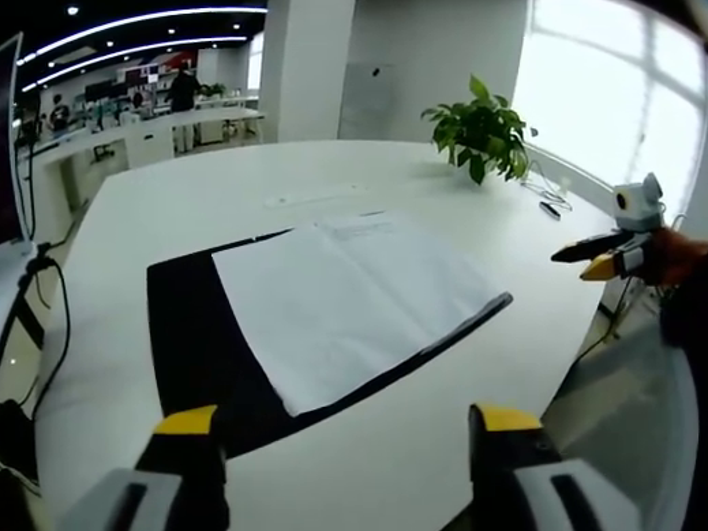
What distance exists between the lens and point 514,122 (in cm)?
77.9

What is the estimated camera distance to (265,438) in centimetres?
20.8

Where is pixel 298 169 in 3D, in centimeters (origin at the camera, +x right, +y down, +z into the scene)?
(-16.2, -28.1, 80.1)

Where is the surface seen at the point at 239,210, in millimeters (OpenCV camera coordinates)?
(-231, -113, 545)

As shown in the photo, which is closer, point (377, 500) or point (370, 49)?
point (377, 500)

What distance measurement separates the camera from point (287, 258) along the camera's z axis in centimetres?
41.9

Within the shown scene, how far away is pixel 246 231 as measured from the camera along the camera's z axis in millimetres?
481

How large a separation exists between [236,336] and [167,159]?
2.235 metres

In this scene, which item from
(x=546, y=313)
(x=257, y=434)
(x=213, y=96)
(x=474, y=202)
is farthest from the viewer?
(x=213, y=96)

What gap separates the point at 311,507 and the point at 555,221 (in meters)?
1.053

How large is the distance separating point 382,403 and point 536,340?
25.5 cm

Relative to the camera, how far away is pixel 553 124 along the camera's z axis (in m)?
1.792

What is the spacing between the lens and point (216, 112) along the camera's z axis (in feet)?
7.585

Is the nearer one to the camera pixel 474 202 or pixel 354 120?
pixel 474 202

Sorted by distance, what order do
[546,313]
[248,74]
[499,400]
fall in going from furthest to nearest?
[248,74] → [546,313] → [499,400]

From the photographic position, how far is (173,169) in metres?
0.755

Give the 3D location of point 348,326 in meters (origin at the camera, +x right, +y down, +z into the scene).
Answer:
(-0.006, 0.070, 0.323)

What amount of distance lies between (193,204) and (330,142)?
2.579 feet

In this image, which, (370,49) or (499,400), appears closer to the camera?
(499,400)

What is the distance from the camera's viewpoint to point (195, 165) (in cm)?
78.8

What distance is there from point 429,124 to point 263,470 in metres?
3.140

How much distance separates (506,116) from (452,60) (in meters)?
2.160

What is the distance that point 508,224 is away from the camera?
0.688m
